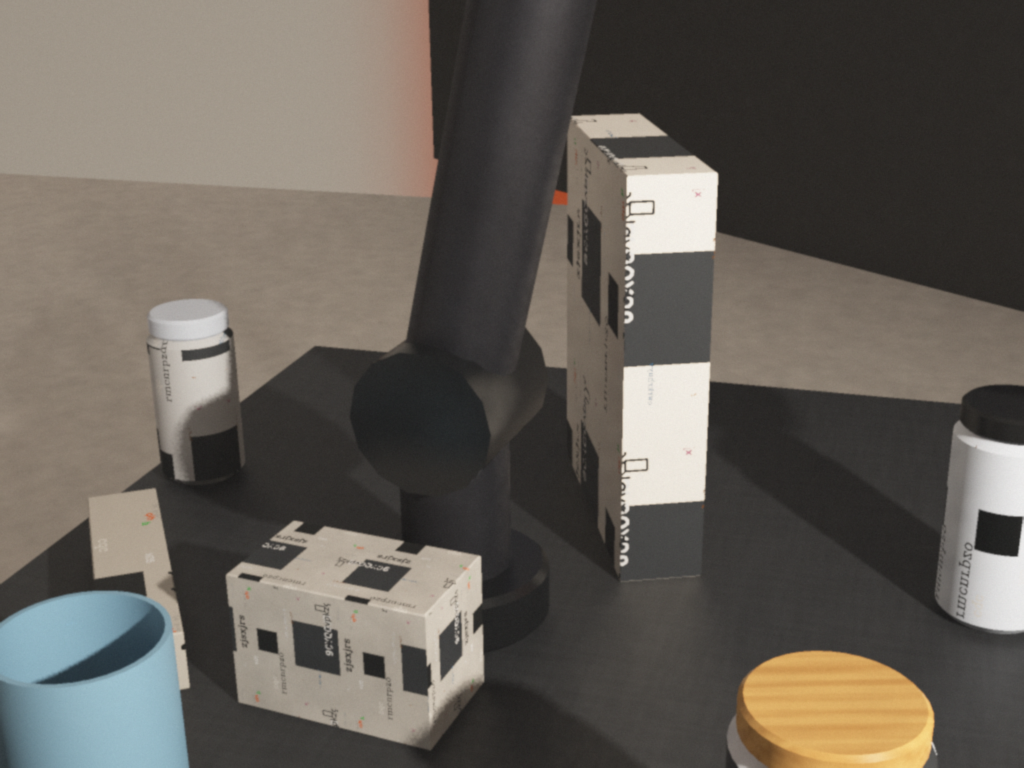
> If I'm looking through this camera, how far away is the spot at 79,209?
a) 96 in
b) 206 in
b) 206 in
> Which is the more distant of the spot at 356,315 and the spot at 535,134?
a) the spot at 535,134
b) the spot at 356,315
b) the spot at 356,315
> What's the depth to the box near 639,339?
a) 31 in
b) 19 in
a) 31 in
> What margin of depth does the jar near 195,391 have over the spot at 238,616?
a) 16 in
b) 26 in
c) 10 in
c) 10 in
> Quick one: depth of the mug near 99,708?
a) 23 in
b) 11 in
a) 23 in
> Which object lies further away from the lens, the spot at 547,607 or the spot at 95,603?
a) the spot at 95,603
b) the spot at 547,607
b) the spot at 547,607
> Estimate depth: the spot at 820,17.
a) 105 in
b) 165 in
b) 165 in
